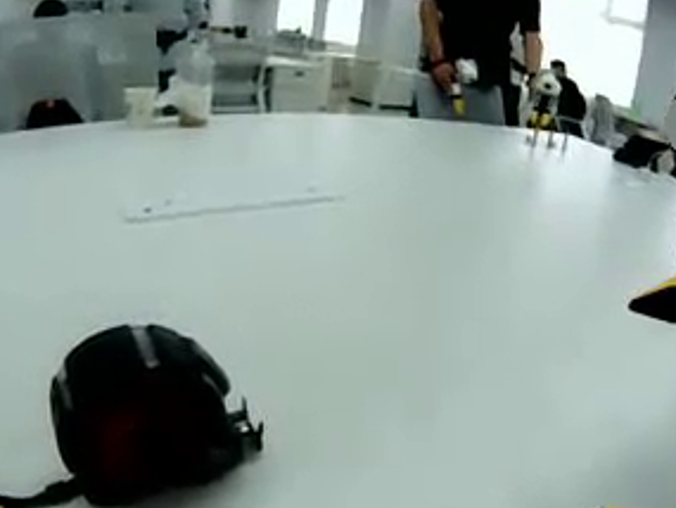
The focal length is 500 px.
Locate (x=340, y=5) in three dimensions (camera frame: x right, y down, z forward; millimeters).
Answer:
(59, -3314, 6131)

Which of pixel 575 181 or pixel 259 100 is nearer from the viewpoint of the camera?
pixel 575 181

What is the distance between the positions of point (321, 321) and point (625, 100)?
19.392 feet

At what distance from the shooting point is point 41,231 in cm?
50.4

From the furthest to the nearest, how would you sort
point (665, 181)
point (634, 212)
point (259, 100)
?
point (259, 100)
point (665, 181)
point (634, 212)

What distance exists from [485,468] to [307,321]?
7.45 inches

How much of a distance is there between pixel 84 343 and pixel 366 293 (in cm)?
29.4

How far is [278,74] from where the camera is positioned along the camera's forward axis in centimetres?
333.6

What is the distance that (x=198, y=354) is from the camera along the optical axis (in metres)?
0.228

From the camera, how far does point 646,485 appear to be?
268 mm

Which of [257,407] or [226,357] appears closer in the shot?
[257,407]

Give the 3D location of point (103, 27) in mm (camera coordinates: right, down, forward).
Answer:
(-601, -602, 1112)

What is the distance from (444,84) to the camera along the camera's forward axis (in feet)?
5.280

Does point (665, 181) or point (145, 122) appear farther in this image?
point (665, 181)

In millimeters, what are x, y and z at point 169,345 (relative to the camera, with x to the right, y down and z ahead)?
(-77, 41, 219)

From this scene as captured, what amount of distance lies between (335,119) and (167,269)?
949mm

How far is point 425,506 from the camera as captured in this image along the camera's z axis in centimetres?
25.1

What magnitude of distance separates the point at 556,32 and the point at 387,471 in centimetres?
666.3

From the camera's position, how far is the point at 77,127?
39.27 inches

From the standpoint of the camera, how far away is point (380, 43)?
6.065 meters

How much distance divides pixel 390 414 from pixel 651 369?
0.277m

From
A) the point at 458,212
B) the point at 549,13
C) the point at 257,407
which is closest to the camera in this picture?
the point at 257,407

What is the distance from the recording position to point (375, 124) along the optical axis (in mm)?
1338
